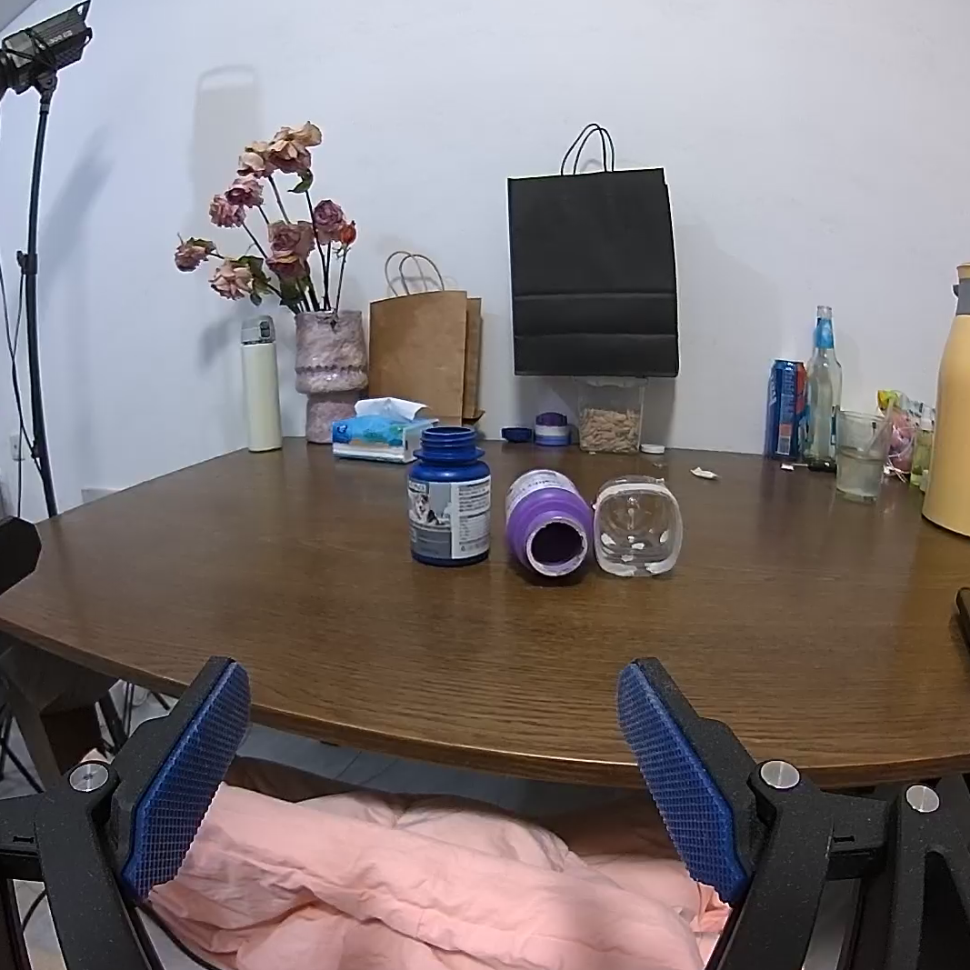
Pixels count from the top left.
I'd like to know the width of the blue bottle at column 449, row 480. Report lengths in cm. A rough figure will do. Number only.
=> 6
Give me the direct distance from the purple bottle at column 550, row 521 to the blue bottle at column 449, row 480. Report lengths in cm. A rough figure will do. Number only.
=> 8
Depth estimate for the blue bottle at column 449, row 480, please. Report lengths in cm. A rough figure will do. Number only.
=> 40
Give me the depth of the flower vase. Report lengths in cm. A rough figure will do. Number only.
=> 91
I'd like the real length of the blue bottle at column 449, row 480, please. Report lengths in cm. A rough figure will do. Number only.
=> 10
